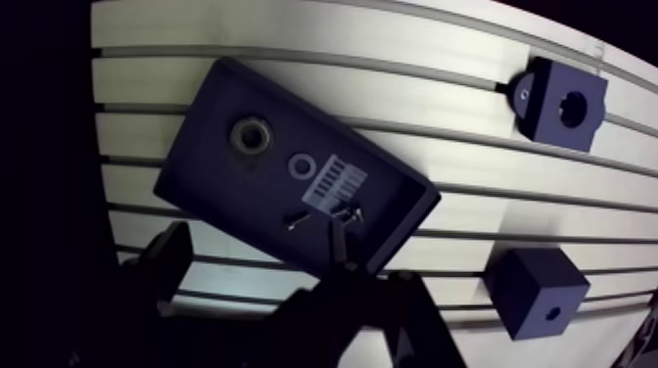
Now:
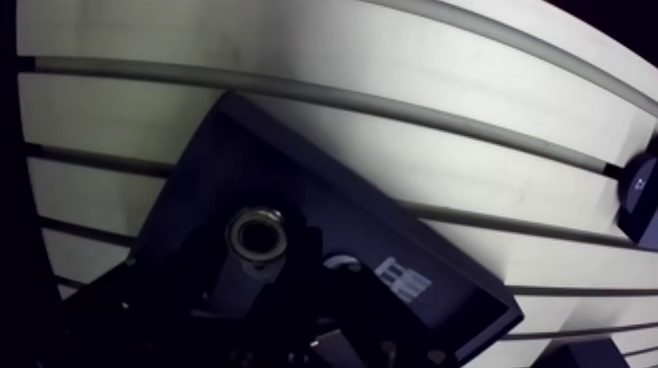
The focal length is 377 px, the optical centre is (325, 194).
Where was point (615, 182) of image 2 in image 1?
[503, 96]
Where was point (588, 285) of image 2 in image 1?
[511, 186]
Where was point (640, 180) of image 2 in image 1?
[526, 91]
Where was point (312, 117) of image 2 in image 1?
[274, 68]
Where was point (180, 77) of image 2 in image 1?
[196, 53]
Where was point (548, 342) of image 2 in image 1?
[492, 243]
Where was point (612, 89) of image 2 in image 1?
[483, 29]
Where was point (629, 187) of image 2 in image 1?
[513, 97]
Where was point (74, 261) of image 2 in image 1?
[122, 188]
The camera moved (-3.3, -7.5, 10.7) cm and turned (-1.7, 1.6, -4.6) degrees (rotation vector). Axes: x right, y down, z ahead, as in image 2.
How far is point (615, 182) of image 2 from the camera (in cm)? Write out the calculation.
Same point in image 1: (503, 96)
Lens distortion: too large to triangulate
Estimated depth ≈ 19.1 cm
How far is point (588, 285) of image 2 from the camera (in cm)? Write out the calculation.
Same point in image 1: (511, 186)
Lens distortion: too large to triangulate
Estimated depth ≈ 23.6 cm
